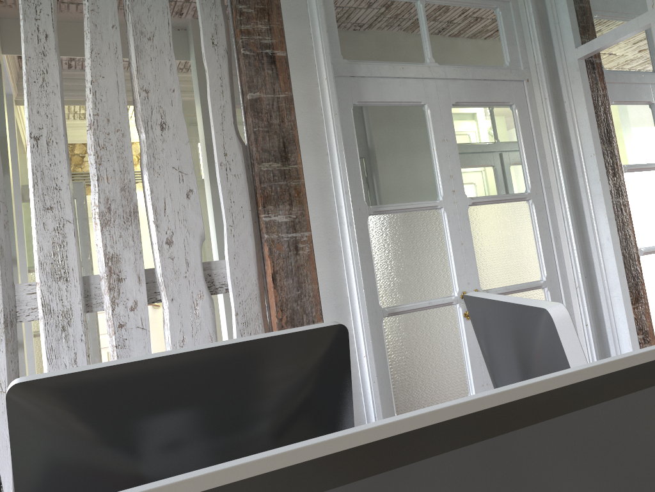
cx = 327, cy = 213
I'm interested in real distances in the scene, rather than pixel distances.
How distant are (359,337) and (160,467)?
1405 millimetres

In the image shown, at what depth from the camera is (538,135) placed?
8.92ft

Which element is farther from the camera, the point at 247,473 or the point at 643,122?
the point at 643,122

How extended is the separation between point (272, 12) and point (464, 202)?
1.13 m

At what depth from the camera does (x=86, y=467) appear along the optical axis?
0.73 metres

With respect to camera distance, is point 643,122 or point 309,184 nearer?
point 309,184

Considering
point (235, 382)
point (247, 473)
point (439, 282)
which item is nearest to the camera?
point (247, 473)

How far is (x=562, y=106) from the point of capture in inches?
109

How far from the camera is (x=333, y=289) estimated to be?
6.96 ft

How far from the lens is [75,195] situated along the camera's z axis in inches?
158

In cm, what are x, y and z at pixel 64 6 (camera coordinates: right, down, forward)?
(-149, -118, 321)

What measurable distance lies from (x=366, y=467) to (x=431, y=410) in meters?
0.05

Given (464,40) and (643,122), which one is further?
(643,122)

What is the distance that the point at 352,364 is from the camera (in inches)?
82.9

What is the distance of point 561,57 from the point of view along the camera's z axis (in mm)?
2748

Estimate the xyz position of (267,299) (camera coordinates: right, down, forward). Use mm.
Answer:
(-219, 311, 2069)

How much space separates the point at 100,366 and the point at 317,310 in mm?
1359

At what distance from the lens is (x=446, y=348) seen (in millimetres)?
2358

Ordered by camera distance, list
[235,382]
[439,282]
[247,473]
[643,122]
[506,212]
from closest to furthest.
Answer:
1. [247,473]
2. [235,382]
3. [439,282]
4. [506,212]
5. [643,122]

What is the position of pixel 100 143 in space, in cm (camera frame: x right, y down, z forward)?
(-76, -24, 190)

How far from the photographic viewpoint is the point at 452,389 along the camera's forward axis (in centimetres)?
234

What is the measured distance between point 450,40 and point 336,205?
41.0 inches

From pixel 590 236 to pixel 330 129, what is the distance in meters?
1.39
